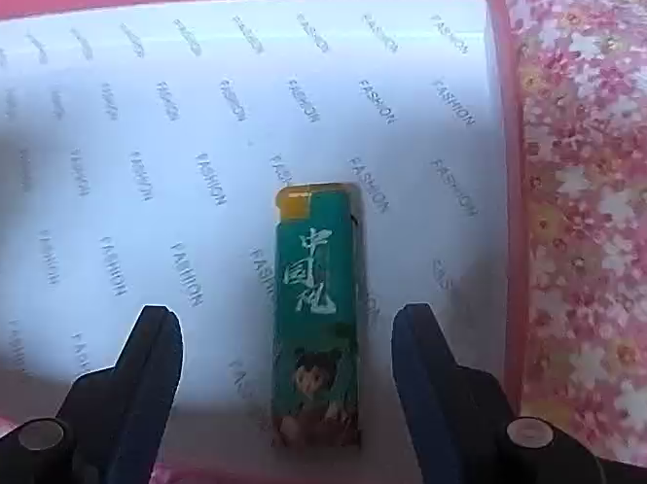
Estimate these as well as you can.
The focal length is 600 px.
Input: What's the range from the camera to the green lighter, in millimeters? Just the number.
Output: 159
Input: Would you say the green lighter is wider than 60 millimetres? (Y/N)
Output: N.
